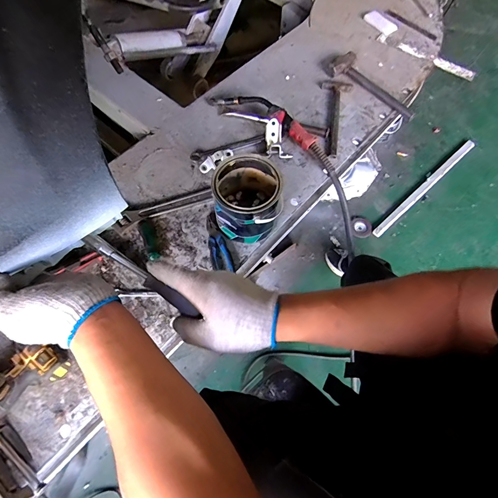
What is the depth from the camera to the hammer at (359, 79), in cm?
104.1
